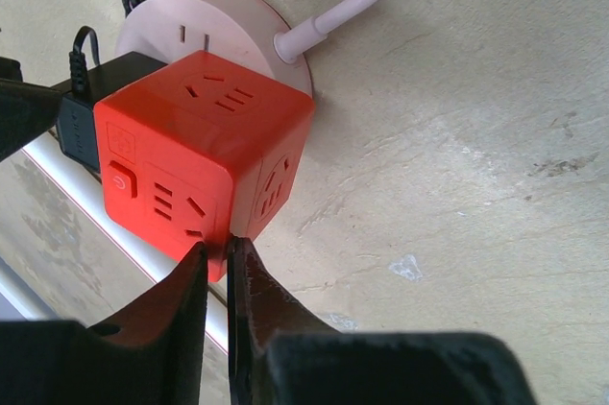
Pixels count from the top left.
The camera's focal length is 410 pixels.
Question: How much more forward travel do the fingers need to be level with the red cube socket seen at x=203, y=127 (cm)? Just the number.
Answer: 2.2

Question: What is the lateral distance, with direction, from the gripper tips to the red cube socket seen at x=203, y=127 (cm)? Just the number. Positive means right.
Answer: -0.7

